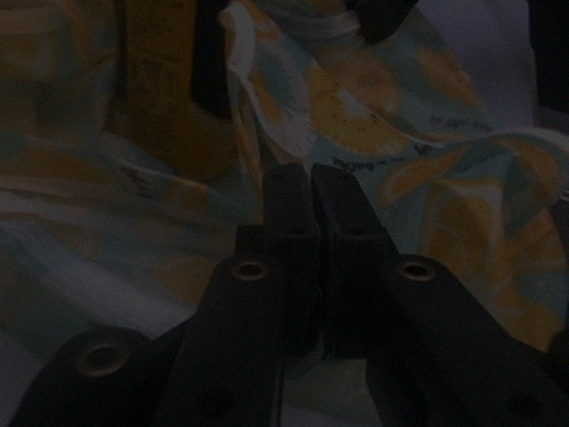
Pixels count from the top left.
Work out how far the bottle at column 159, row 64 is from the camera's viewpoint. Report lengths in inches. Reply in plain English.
It's about 5.9 in away.
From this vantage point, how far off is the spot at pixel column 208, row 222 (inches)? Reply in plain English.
Somewhere near 5.9 in.
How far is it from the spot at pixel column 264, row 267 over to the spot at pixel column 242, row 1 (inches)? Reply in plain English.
That's roughly 3.6 in.
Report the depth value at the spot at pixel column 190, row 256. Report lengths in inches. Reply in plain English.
Maybe 5.6 in.
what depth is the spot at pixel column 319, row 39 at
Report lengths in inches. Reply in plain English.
The camera is 7.3 in from the spot at pixel column 319, row 39.
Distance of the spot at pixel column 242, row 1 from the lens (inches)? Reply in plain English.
Maybe 5.2 in.
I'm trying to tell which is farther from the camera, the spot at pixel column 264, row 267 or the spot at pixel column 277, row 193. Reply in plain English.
I think the spot at pixel column 277, row 193.
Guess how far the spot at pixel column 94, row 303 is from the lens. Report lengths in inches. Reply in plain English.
Around 4.4 in.
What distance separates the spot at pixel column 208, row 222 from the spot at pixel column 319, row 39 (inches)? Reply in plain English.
Just about 3.6 in.
